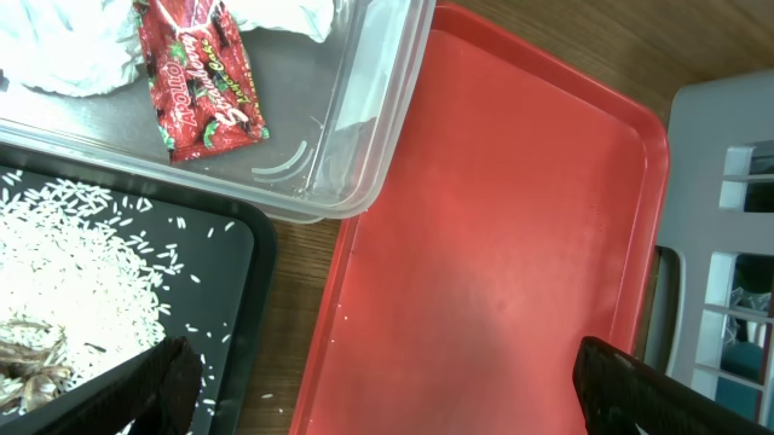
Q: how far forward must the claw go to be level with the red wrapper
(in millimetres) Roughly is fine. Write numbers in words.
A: one hundred fifty-five millimetres
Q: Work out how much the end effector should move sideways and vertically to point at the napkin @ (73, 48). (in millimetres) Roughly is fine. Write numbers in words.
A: one hundred fifty-three millimetres to the left and sixty-three millimetres up
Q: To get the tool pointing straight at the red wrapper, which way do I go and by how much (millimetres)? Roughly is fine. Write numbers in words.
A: one hundred three millimetres to the left and forty-seven millimetres up
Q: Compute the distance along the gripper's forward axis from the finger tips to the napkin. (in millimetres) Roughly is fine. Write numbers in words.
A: one hundred thirty-five millimetres
